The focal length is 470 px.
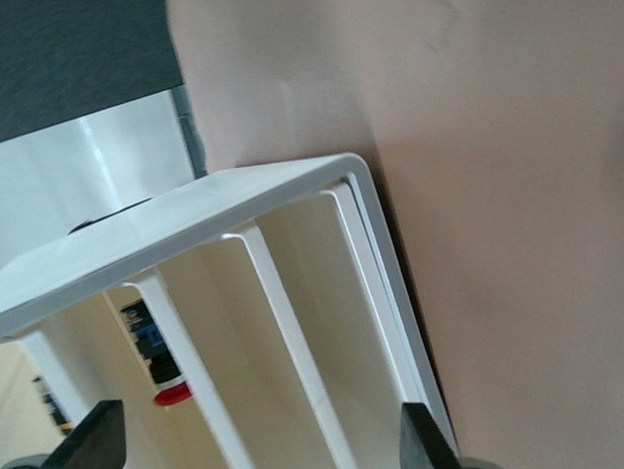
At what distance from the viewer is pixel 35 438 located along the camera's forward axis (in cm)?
33.3

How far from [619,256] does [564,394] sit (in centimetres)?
9.3

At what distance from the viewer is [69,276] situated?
0.259m

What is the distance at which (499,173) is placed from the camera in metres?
0.221

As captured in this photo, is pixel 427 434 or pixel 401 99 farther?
pixel 401 99

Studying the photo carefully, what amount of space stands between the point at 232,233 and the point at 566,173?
0.576 feet

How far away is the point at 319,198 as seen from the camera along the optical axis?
32.0 cm

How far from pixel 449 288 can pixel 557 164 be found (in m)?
0.119

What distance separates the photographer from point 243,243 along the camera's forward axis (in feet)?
0.942

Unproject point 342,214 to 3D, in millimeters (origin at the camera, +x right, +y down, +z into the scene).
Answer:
(19, -13, 311)

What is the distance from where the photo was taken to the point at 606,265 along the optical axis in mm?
190

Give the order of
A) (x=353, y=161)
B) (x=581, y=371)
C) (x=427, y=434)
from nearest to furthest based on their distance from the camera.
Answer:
(x=427, y=434) → (x=581, y=371) → (x=353, y=161)

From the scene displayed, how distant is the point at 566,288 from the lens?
213 millimetres

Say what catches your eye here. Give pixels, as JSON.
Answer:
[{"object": "drawer", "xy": [318, 354]}]

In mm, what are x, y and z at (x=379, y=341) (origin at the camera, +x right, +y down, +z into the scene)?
(51, 82, 357)

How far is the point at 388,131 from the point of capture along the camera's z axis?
285 millimetres

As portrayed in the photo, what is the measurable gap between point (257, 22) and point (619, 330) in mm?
329

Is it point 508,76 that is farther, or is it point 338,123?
point 338,123
